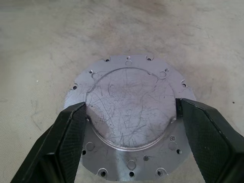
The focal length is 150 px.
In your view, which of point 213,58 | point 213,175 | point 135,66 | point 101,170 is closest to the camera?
point 213,175

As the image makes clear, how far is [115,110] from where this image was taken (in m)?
0.099

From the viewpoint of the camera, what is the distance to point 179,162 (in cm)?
9.0

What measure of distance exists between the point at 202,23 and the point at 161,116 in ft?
0.473

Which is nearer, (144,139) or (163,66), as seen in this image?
(144,139)

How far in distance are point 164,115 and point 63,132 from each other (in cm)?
6.2

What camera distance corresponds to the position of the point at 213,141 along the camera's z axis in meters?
0.065

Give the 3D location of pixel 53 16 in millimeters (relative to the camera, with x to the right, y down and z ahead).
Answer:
(-84, -95, 188)

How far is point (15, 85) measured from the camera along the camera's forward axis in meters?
0.150

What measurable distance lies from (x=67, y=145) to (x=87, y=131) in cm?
3.3

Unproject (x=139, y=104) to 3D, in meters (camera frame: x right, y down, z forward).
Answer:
(0.012, 0.009, 0.101)

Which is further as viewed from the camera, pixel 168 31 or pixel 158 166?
pixel 168 31

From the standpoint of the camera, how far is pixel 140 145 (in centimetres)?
9.1

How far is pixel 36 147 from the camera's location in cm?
6.1

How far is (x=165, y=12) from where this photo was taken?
7.28 inches

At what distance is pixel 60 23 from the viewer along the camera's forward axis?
7.21 inches

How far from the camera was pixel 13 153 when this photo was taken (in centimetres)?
12.4

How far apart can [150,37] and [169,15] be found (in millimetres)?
43

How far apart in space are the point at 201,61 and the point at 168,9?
0.265 ft

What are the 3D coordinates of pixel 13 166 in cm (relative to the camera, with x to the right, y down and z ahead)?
(-8.6, 6.0, 12.0)

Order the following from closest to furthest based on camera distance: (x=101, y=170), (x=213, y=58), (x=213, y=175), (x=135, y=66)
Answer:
(x=213, y=175)
(x=101, y=170)
(x=135, y=66)
(x=213, y=58)

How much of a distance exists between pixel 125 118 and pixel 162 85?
36mm

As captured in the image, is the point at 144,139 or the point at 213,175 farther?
the point at 144,139
